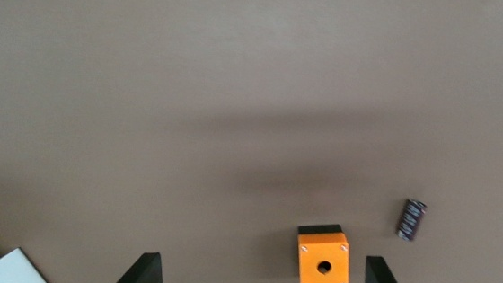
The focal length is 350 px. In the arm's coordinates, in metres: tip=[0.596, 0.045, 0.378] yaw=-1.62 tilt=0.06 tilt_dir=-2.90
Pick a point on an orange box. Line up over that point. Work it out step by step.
Orange box: at (323, 260)
Where the gripper would land: (276, 134)
Gap right in the picture ≈ 0.070 m
Gap up in the picture ≈ -0.191 m
Picture right, in the arm's axes = (cos(yaw), sin(yaw)) = (cos(-1.62), sin(-1.62)) = (-0.049, -0.999)
Picture up, in the arm's axes = (-sin(yaw), cos(yaw)) = (0.999, -0.049)
Move = gap right × picture right + gap up × picture up = 0.070 × (-0.049, -0.999) + (-0.191) × (0.999, -0.049) = (-0.194, -0.061) m
Target = tip + move = (0.596, 0.045) + (-0.194, -0.061) = (0.402, -0.016) m
Distance to move = √((-0.194)² + (-0.061)²) = 0.203 m
Lined up before moving (within 0.02 m)? 0.203 ≥ 0.02, so no
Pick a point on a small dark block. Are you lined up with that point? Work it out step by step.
Small dark block: at (410, 219)
Where the gripper would land: (276, 134)
Gap right in the picture ≈ 0.211 m
Gap up in the picture ≈ -0.135 m
Picture right, in the arm's axes = (cos(yaw), sin(yaw)) = (cos(-1.62), sin(-1.62)) = (-0.049, -0.999)
Picture up, in the arm's axes = (-sin(yaw), cos(yaw)) = (0.999, -0.049)
Move = gap right × picture right + gap up × picture up = 0.211 × (-0.049, -0.999) + (-0.135) × (0.999, -0.049) = (-0.145, -0.204) m
Target = tip + move = (0.596, 0.045) + (-0.145, -0.204) = (0.451, -0.159) m
Distance to move = √((-0.145)² + (-0.204)²) = 0.250 m
Lined up (within 0.02 m)? 0.250 ≥ 0.02, so no
